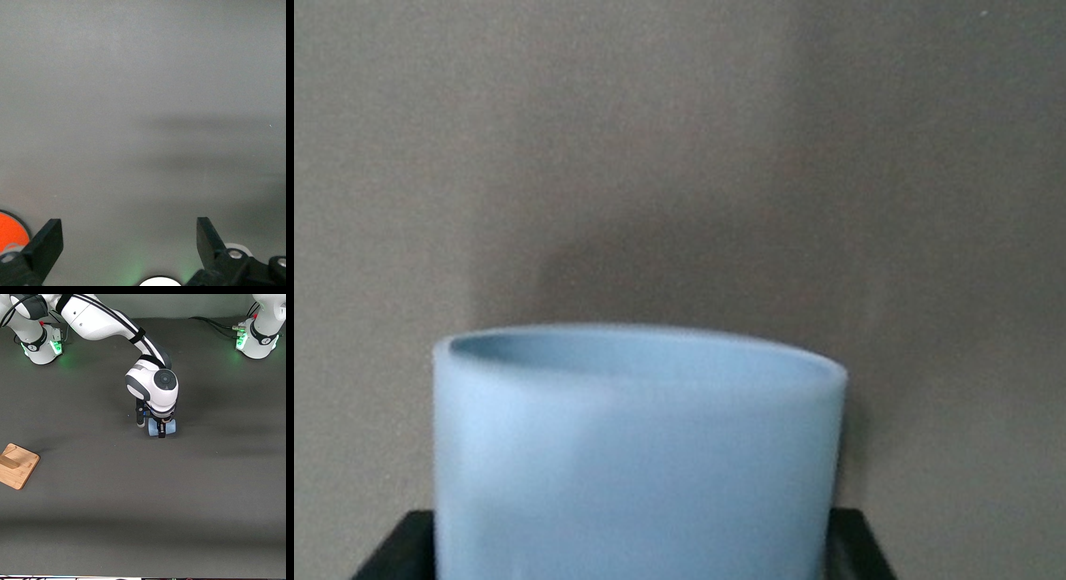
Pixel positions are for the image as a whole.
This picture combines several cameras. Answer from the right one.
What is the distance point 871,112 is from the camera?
17.6 cm

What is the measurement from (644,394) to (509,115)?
0.09 m

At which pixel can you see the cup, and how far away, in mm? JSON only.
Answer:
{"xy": [638, 527], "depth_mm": 114}

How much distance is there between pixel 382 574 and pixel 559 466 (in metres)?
0.04

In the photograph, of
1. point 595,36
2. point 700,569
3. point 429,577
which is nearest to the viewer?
point 700,569

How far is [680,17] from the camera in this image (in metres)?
0.17

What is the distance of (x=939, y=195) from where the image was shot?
178 mm

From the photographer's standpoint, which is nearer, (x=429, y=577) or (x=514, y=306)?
(x=429, y=577)

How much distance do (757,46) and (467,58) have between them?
0.07 metres

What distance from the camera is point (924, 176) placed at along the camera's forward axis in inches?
6.98

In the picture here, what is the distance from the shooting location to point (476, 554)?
12.1 cm

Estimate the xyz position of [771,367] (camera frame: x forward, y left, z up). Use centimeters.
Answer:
(17.7, -2.2, -1.9)

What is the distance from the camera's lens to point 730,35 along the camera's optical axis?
0.572ft

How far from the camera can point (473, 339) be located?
15.9cm

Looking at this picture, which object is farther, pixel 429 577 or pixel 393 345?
pixel 393 345

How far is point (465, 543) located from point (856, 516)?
75mm

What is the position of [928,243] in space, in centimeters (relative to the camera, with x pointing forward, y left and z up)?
(17.9, -6.1, 1.1)

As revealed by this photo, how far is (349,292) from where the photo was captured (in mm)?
180
